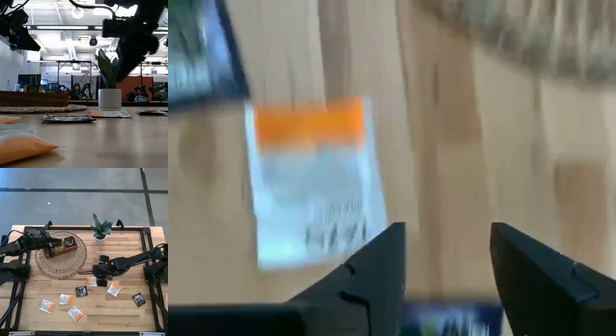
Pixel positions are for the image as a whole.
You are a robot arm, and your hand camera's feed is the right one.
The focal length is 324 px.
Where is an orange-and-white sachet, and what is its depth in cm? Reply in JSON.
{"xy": [314, 179], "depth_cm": 16.5}
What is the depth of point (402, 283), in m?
0.095
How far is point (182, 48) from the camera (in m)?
0.159
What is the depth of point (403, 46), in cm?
18.4
